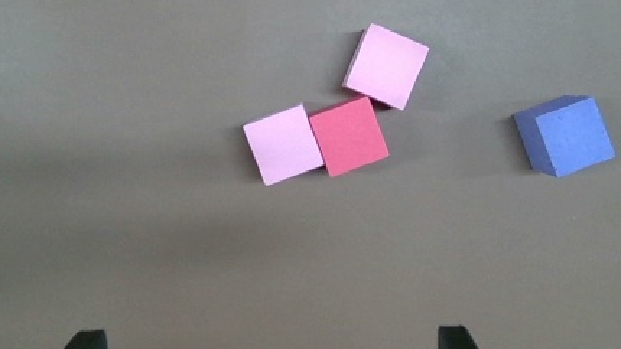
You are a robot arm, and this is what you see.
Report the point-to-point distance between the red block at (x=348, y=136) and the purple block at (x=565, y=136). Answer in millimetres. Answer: 201 millimeters.
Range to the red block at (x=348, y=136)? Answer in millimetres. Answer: 518 millimeters.
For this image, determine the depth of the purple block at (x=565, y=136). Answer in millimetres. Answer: 516 millimeters.
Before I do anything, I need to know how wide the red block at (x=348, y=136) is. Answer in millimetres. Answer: 59 millimeters.
